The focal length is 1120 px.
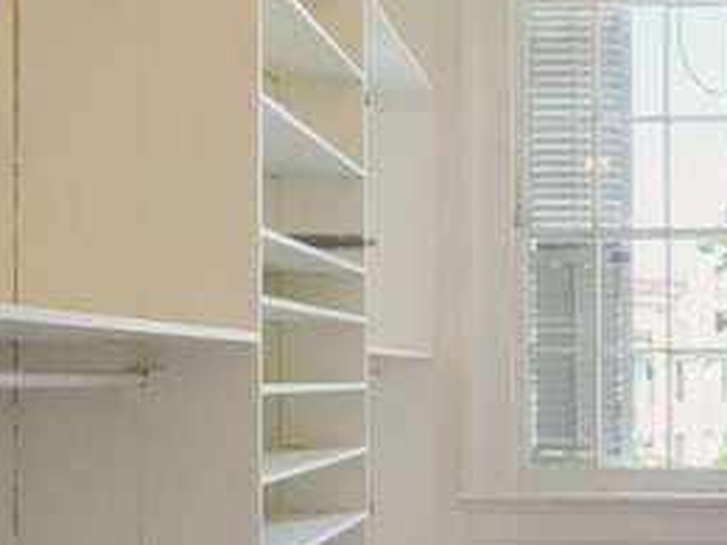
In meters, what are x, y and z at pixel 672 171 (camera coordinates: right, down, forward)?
(1.12, -0.36, 3.99)

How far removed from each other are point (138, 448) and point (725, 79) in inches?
109

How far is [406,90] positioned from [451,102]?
0.57 feet

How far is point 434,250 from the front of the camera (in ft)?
13.3

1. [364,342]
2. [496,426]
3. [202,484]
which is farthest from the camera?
[496,426]

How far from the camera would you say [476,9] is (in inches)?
161

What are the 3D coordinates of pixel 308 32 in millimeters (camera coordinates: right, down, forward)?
(-111, -516, 2526)

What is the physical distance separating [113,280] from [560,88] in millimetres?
2381

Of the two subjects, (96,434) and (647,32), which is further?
(647,32)

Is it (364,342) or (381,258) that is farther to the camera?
(381,258)

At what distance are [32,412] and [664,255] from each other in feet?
8.36

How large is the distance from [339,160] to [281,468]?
81 cm

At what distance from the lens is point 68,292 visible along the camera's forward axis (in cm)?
214

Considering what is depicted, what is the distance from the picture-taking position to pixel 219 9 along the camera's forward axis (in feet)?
7.02

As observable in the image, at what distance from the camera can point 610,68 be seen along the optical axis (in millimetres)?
4066

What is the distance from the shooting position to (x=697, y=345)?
12.8 ft

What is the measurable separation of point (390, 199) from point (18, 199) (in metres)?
2.06

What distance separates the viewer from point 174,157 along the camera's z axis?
2133mm

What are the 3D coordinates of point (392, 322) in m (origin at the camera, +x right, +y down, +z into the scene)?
(0.11, 0.18, 4.02)

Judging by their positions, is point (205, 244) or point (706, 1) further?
point (706, 1)

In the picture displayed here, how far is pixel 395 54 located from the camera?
3.63 m

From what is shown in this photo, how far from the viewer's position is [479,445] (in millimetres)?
3942

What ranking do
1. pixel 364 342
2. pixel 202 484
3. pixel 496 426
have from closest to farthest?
pixel 202 484, pixel 364 342, pixel 496 426
